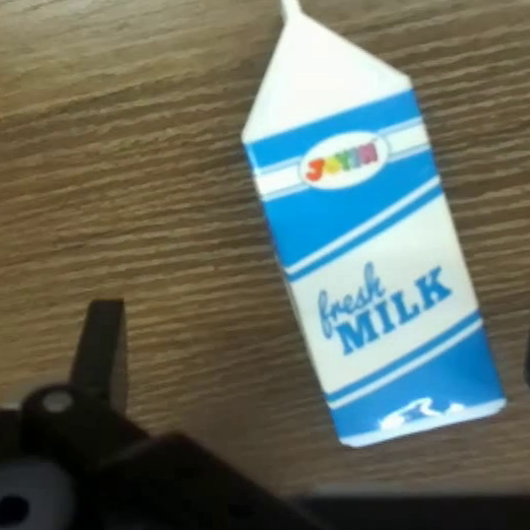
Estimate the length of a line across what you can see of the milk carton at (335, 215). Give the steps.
Actual span ≈ 3.8 cm
Edge pixels: (272, 234), (439, 185)
Span in pixels = √((439 - 272)² + (234 - 185)²) = 174 px
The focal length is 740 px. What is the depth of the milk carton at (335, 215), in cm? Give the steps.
Distance from the camera = focal length × actual span / span in pixels = 740 × 3.8 / 174 = 16.2 cm
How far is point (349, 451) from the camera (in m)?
0.23
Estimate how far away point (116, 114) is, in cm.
21.8
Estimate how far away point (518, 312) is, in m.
0.21
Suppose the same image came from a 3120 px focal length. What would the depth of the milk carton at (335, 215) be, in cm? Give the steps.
Distance from the camera = focal length × actual span / span in pixels = 3120 × 3.8 / 174 = 68.1 cm
